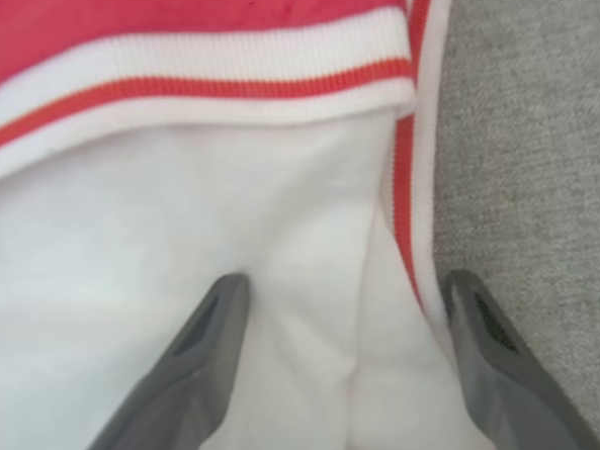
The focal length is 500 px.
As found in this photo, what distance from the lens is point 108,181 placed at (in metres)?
0.106

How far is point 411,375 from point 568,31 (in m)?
0.074

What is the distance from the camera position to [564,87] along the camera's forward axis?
0.093 meters

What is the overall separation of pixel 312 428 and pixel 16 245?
7.1cm

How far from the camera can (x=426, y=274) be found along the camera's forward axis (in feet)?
0.313

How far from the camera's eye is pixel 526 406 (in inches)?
2.71

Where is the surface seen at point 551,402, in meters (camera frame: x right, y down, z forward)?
(0.037, 0.026, 0.067)

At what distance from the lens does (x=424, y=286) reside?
9.5 cm

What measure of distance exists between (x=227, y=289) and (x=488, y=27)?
0.238 feet

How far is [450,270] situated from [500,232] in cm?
1.2

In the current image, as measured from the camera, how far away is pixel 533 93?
0.094m

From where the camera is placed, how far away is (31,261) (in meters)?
0.108

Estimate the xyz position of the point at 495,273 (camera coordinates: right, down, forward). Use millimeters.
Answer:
(38, 9, 93)

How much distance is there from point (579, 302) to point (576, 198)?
2.0 cm

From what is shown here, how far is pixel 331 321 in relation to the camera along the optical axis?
0.317 ft

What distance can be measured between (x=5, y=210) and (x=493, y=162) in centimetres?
9.9

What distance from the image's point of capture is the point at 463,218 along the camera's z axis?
9.5cm

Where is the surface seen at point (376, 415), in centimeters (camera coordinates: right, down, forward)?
(1.5, 3.7, 9.4)
